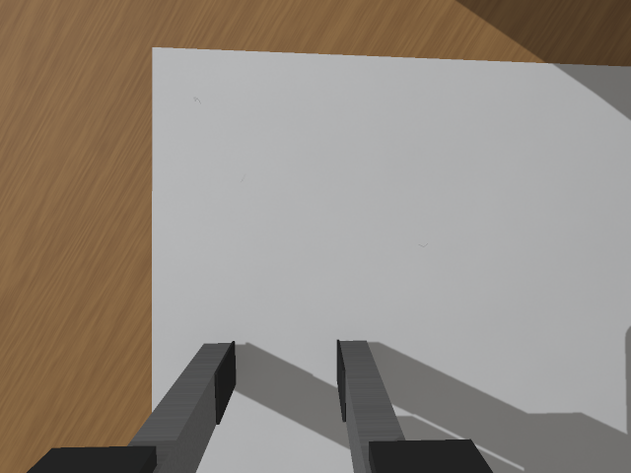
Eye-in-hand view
Operator: For alignment with the spot at pixel (118, 100), what lateral step should the arm take in inches? Return JSON. Count right as positive.
Robot: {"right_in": -2.3}
Operator: Left/right offset of the spot at pixel (190, 46) with respect to the end effector in inches? Return JSON. Positive means right.
Robot: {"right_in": -1.3}
Operator: Does the spot at pixel (451, 22) lie on the left-hand or right-hand side of the gripper? Return JSON.
Robot: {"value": "right"}
